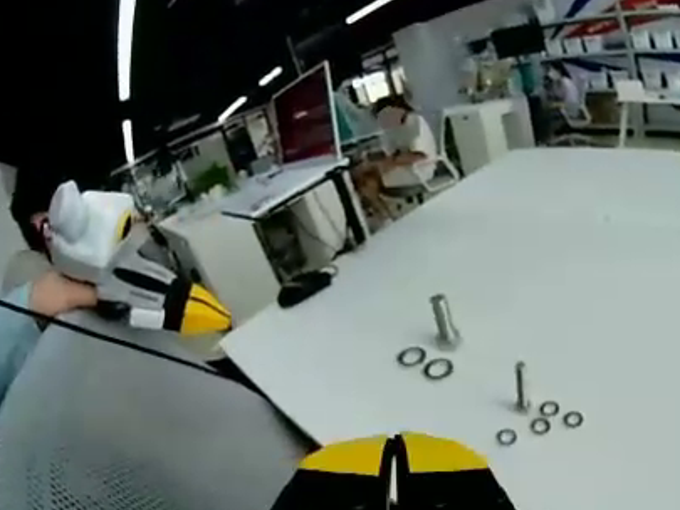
- distance camera to the spot at (272, 426): 37cm
- viewer distance to the spot at (583, 215): 56cm
- farther of the spot at (645, 207) and the spot at (254, 275): the spot at (254, 275)
- the spot at (588, 86) range from camera: 378cm
